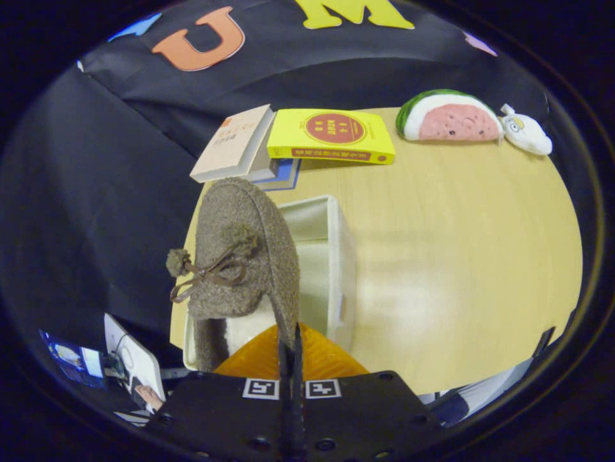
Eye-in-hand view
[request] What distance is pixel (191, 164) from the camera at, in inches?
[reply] 34.2 in
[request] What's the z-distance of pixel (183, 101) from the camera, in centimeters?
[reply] 53.9 cm
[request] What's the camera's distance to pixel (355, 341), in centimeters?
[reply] 27.7 cm
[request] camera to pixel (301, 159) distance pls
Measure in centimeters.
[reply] 49.5 cm
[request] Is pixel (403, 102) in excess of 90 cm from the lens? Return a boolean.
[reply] false
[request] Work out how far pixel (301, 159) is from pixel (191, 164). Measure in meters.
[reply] 0.696 m
